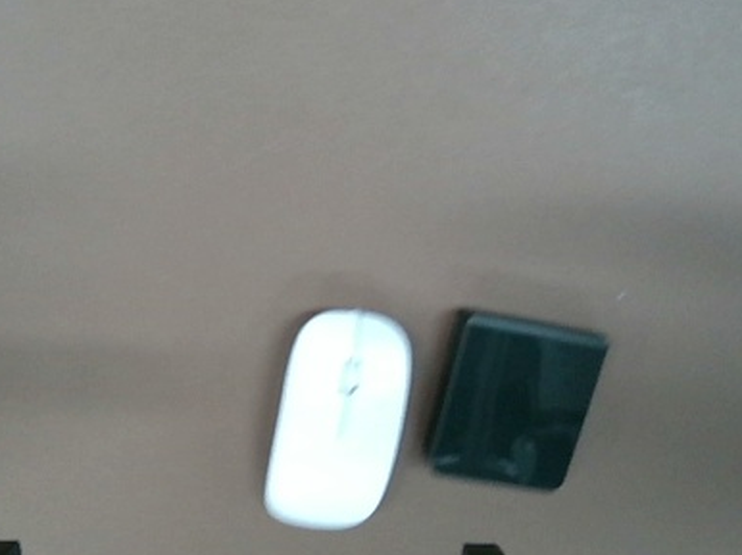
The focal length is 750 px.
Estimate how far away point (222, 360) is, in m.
0.360
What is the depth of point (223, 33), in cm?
32.1
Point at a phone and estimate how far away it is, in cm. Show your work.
Position in the image: (518, 400)
Edge pixels: (494, 483), (535, 322)
Span in the image = sqrt((535 - 494)**2 + (483 - 322)**2) = 166 px
Real span ~ 8.3 cm
Depth = focal length * real span / span in the image = 750 * 8.3 / 166 = 37.5 cm
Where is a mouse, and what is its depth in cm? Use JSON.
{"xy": [339, 442], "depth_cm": 34.7}
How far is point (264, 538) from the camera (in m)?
0.387
